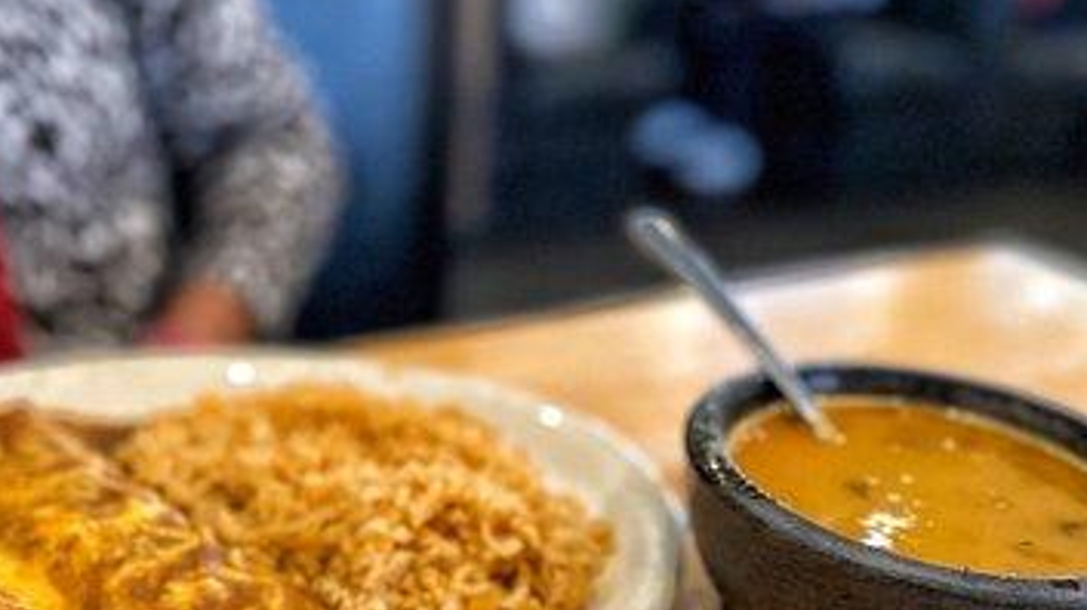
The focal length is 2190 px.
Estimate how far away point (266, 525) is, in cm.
62.2
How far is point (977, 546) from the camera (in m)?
0.559
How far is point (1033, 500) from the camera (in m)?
0.580
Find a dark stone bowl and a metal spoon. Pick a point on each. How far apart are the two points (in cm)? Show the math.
Dark stone bowl: at (919, 602), depth: about 52.5 cm
Metal spoon: at (725, 306), depth: about 64.1 cm
Difference across the image: about 8.8 cm
Depth difference = 64.1 - 52.5 = 11.6 cm
Distance = sqrt(difference across the image^2 + depth difference^2) = sqrt(8.8^2 + 11.6^2) = 14.6 cm
